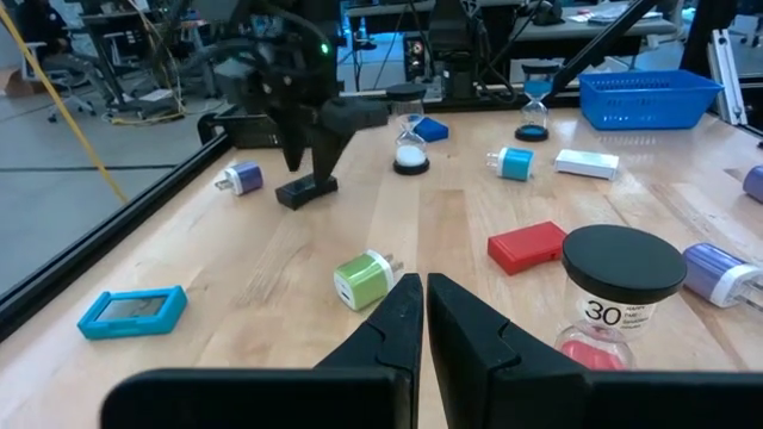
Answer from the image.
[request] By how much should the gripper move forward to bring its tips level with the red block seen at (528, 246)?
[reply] 18.4 centimetres
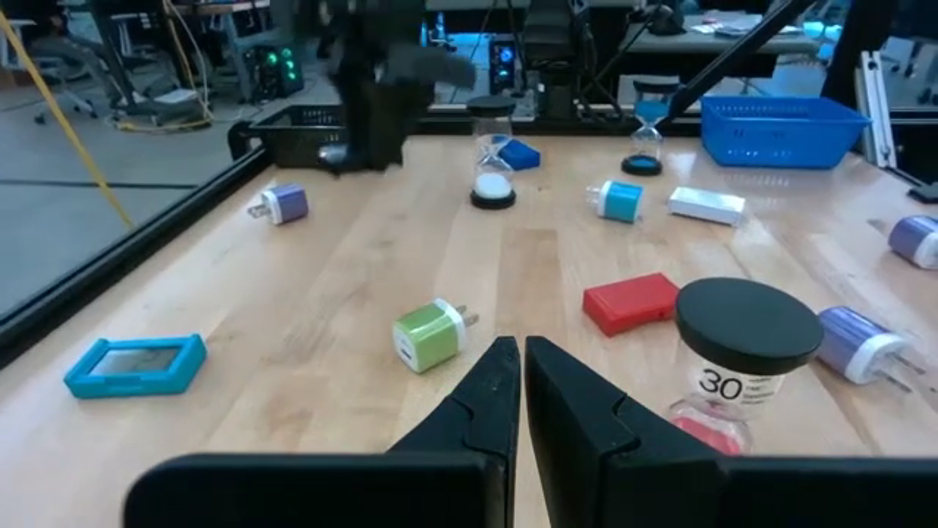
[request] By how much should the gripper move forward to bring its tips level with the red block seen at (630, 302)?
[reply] 18.5 centimetres
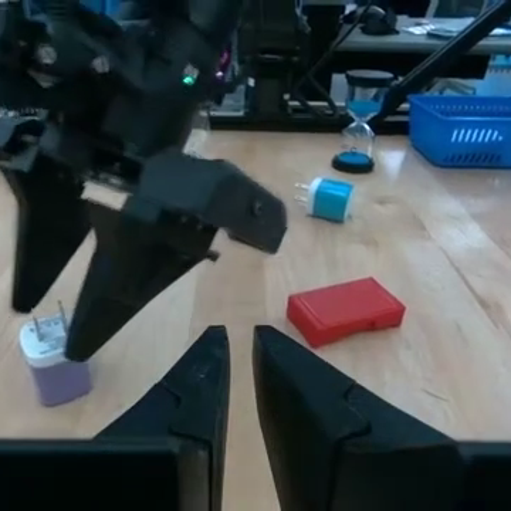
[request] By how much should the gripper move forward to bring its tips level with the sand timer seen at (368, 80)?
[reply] 39.6 centimetres
